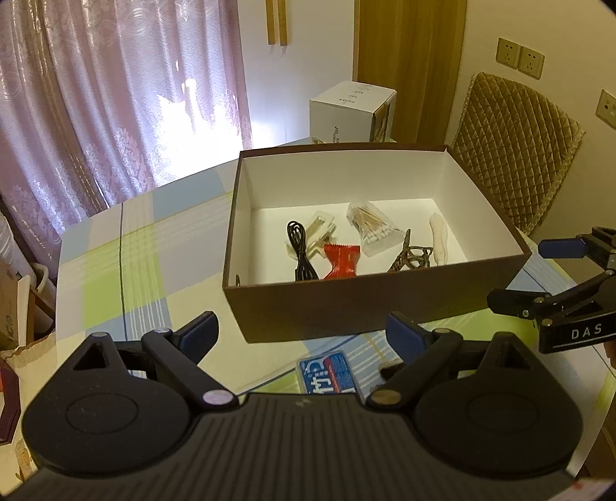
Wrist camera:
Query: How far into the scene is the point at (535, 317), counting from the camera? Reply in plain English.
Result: 13.2 cm from the camera.
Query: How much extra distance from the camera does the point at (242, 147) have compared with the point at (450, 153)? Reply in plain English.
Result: 110.8 cm farther.
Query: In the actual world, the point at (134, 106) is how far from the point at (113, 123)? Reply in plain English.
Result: Roughly 13.1 cm.
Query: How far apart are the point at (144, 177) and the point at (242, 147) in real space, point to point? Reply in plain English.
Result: Close to 56.8 cm.
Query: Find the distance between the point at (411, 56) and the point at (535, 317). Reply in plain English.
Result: Approximately 81.2 cm.
